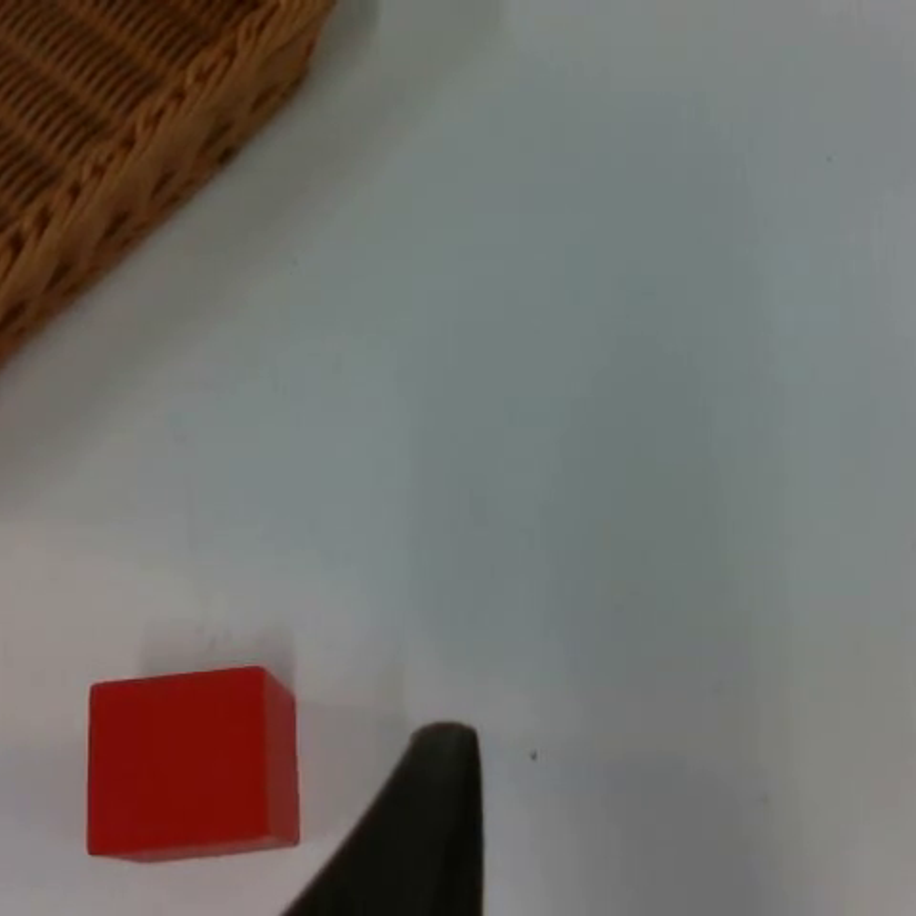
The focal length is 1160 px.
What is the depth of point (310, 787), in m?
0.370
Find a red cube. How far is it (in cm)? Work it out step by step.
Location: (193, 758)
Opposite edges: (86, 767), (295, 761)
Apparent size = √((295 - 86)² + (767 - 761)²) = 209 px
Real size ≈ 6.1 cm
Depth = focal length · real size / apparent size = 1160 · 6.1 / 209 = 33.9 cm
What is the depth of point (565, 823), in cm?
36.5
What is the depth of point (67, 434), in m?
0.415
